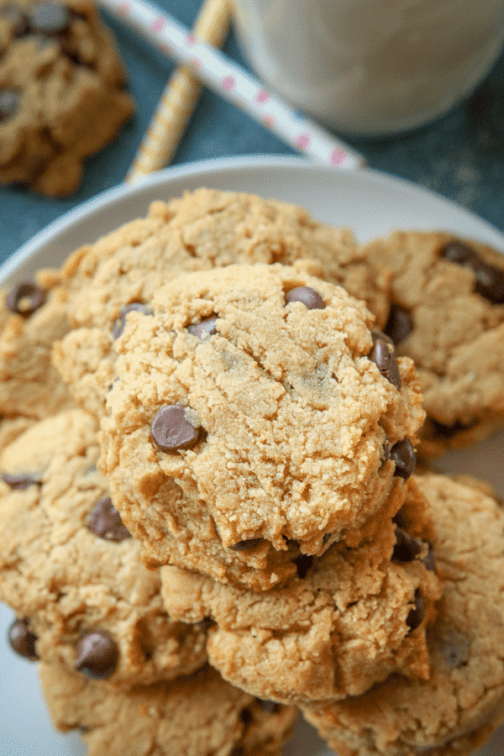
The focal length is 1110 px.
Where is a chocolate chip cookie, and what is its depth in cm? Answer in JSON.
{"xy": [194, 249], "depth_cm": 25.5}
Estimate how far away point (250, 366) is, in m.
0.215
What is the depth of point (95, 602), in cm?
24.6
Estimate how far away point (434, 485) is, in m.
0.267
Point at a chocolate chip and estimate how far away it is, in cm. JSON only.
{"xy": [385, 358], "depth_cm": 21.7}
